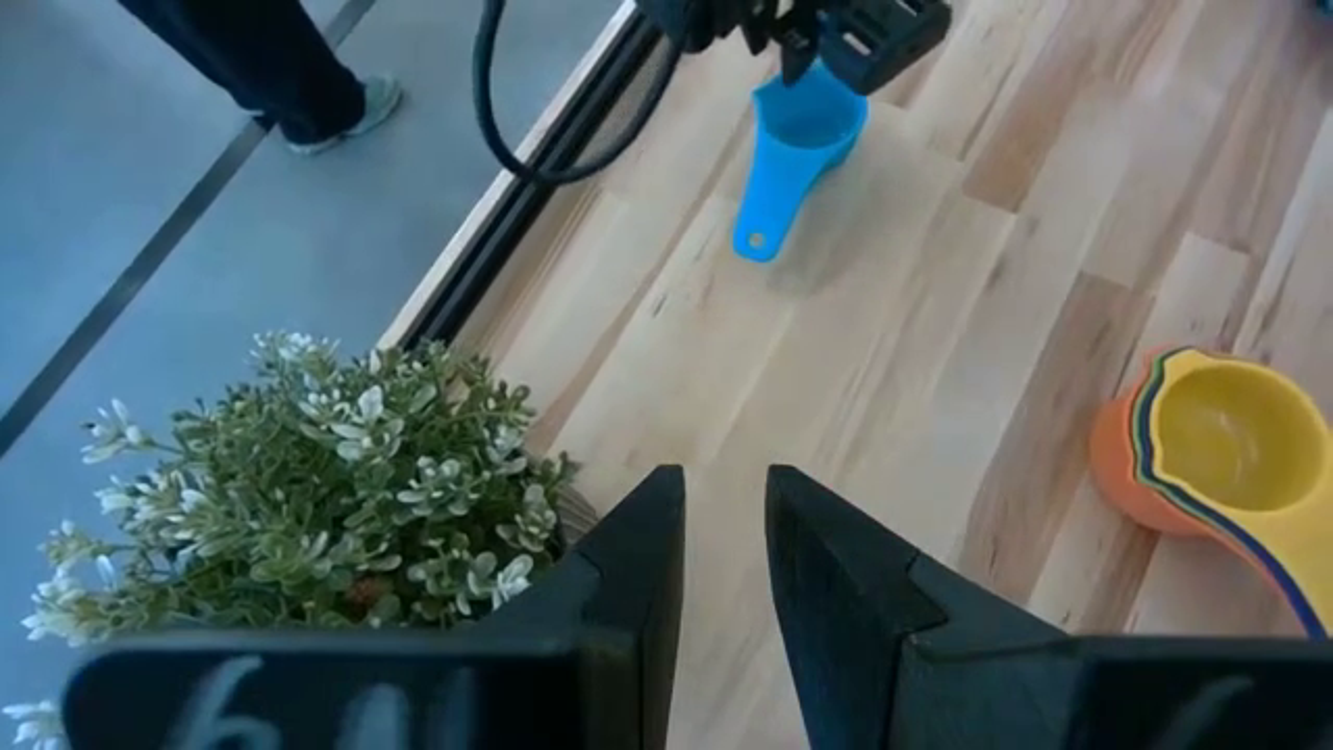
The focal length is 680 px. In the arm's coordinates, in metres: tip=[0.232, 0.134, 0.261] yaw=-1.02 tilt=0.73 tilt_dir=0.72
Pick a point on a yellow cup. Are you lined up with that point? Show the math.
Yellow cup: at (1211, 440)
Going straight down, the gripper lands at: (769, 598)
Error right in the image ≈ 0.221 m
Error up in the image ≈ 0.068 m
Image right, in the arm's axes = (cos(yaw), sin(yaw)) = (cos(-1.02), sin(-1.02)) = (0.523, -0.852)
Image up, in the arm's axes = (-sin(yaw), cos(yaw)) = (0.852, 0.523)
Move = error right × image right + error up × image up = 0.221 × (0.523, -0.852) + 0.068 × (0.852, 0.523) = (0.174, -0.153) m
Goal = tip + move = (0.232, 0.134) + (0.174, -0.153) = (0.406, -0.019) m
Length of the move = √(0.174² + (-0.153)²) = 0.232 m
Lined up (within 0.02 m)? 0.232 ≥ 0.02, so no
